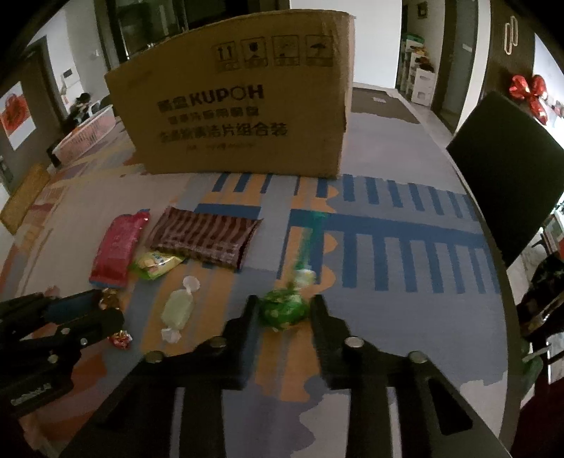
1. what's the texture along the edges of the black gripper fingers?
rounded bumps or ridges
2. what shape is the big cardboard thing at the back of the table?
it's a rectangular box with flat sides.
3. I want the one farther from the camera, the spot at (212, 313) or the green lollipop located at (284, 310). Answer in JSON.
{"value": "spot at (212, 313)"}
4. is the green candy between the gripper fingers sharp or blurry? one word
blurry
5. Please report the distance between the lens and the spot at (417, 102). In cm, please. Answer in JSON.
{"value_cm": 230.4}
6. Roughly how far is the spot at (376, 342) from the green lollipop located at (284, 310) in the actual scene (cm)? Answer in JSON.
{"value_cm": 6.2}
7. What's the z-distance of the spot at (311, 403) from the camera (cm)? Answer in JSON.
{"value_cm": 9.7}
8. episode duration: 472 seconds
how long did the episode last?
the episode lasted 472 seconds.
